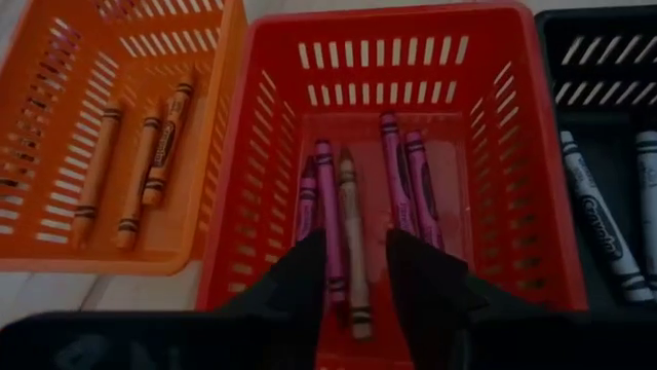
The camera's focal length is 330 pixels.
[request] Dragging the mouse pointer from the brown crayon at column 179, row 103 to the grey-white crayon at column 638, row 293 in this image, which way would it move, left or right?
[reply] right
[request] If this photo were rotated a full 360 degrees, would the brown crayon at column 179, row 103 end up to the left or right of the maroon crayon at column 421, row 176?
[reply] left
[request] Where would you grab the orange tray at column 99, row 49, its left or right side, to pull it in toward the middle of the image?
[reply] right
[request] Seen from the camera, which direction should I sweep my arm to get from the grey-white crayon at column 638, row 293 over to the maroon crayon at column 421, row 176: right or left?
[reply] left
